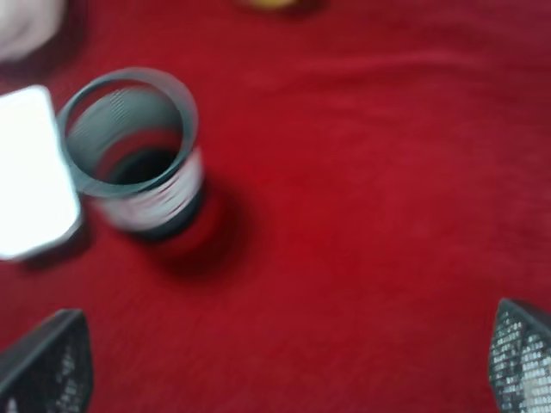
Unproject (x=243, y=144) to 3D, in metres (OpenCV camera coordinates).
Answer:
(-0.025, -0.055, 0.435)

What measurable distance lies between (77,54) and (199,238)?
20.6 cm

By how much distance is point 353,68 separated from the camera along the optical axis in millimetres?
459

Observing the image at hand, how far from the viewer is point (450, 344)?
1.235 feet

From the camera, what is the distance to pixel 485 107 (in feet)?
1.459

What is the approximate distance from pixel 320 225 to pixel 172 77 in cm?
18.7

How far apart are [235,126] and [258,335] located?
0.576ft

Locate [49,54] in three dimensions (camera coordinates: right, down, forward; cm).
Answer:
(-19.9, -13.8, 46.5)

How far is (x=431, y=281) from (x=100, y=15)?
37.1cm

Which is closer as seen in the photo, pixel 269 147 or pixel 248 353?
pixel 248 353

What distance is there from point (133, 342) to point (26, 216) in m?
0.126

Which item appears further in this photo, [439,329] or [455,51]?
[455,51]

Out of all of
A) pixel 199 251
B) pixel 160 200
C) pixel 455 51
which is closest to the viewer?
pixel 160 200

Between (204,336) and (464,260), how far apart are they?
0.671ft

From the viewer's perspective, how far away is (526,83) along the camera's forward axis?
17.78 inches

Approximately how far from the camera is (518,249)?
40.1 centimetres

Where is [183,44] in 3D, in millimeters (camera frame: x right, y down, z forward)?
(-81, -149, 469)

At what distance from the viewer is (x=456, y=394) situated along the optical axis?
14.33 inches

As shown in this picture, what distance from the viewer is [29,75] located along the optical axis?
0.458m

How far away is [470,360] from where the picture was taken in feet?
1.220

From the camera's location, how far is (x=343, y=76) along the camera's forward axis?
1.498 feet

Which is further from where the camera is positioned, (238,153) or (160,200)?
(238,153)

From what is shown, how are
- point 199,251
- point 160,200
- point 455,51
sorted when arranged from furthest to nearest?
point 455,51 > point 199,251 > point 160,200
